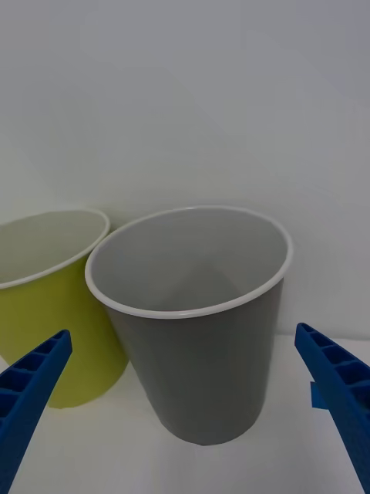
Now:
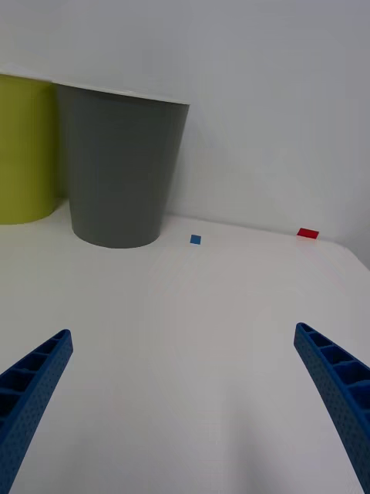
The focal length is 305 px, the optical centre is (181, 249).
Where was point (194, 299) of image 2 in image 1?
out of view
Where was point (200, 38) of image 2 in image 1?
[281, 118]
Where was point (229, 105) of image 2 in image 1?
[341, 197]
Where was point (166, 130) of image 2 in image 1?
[257, 323]
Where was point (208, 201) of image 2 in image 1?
[322, 314]
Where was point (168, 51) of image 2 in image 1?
[233, 146]
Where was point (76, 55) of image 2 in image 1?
[114, 177]
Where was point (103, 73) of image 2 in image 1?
[151, 190]
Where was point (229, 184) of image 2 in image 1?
[353, 293]
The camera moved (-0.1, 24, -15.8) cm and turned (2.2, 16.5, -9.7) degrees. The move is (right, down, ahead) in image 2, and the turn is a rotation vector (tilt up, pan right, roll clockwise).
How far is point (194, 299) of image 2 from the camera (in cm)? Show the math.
Match in image 1: out of view, so can't triangulate
Depth ≈ 40.0 cm
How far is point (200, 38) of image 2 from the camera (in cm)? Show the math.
Match in image 1: (281, 118)
Lens distortion: too large to triangulate
Depth ≈ 50.3 cm
